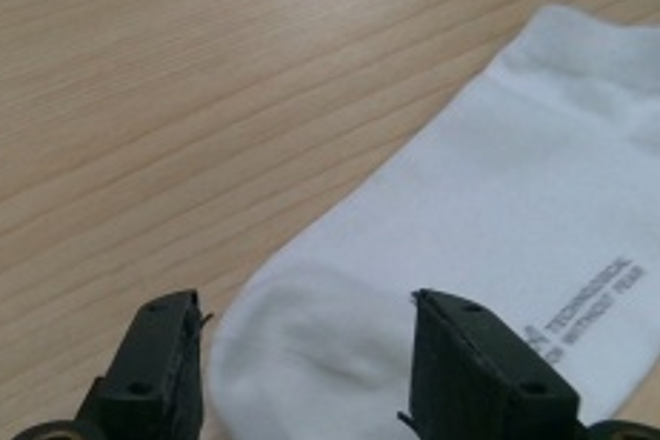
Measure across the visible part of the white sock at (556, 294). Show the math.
Physical size: about 8.4 cm
Opposite edges: (415, 139), (636, 382)
Size in pixels = sqrt((636 - 415)^2 + (382 - 139)^2) = 328 px
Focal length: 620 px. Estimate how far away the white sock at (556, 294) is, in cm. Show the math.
Depth = focal length * physical size / size in pixels = 620 * 8.4 / 328 = 15.9 cm
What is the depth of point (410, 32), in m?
0.19
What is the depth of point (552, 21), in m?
0.19
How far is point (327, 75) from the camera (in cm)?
18.8
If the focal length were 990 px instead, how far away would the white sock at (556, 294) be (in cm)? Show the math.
Depth = focal length * physical size / size in pixels = 990 * 8.4 / 328 = 25.4 cm
